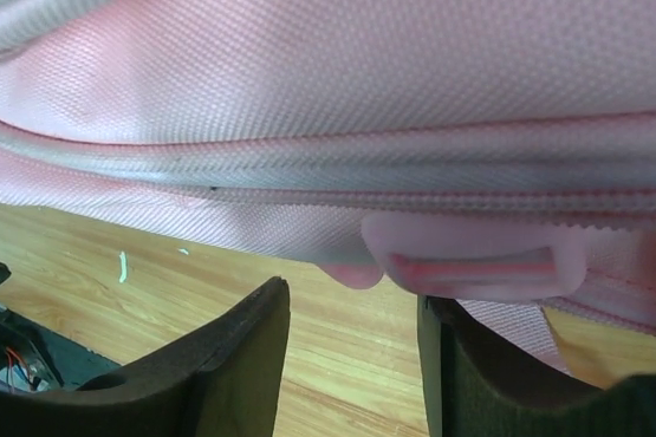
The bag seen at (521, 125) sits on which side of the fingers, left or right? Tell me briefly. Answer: Right, that's it.
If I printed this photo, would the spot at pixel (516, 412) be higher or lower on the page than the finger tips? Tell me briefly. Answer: The spot at pixel (516, 412) is lower in the photo.
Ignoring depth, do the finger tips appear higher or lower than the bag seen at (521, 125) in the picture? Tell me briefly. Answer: In the picture, the finger tips appear lower than the bag seen at (521, 125).
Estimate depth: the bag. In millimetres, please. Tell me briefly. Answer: Around 61 millimetres.
